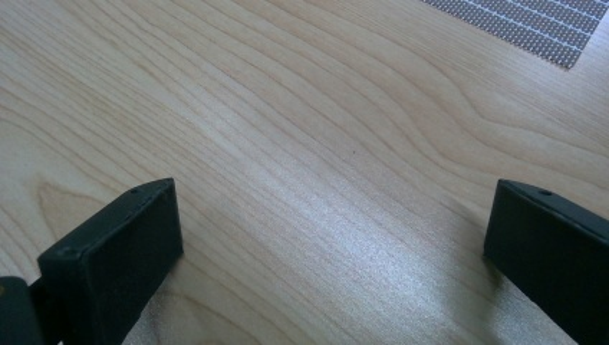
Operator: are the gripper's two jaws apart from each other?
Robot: yes, they're wide open
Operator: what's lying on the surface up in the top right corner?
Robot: a grey patterned mat-like thing
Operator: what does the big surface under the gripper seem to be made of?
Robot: it looks like wood, or a wood-effect laminate.
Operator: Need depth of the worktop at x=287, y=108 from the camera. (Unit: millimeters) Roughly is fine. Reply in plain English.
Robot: 119 mm or so.
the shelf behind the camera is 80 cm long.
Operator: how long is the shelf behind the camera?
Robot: the shelf is 80 cm long.
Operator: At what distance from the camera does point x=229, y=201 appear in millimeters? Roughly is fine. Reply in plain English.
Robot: Around 102 mm.
